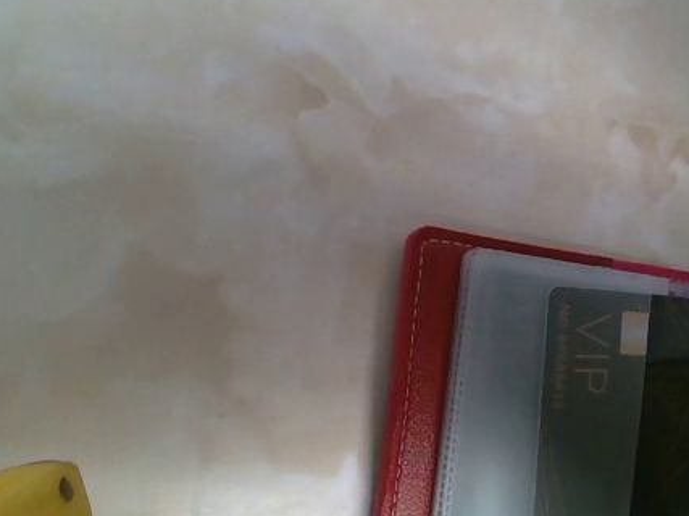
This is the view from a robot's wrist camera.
* **camera range to point column 97, row 55:** 13 centimetres
* **distance from camera to point column 549, row 436:** 15 centimetres
* **point column 662, row 15 distance from viewpoint:** 17 centimetres
* **point column 573, row 473 depth (from camera):** 15 centimetres
* **est. distance point column 97, row 55 to point column 549, row 436:** 13 centimetres
* **Euclidean distance point column 118, row 160 to point column 4, row 255:** 3 centimetres
* **depth at point column 118, row 160:** 13 centimetres
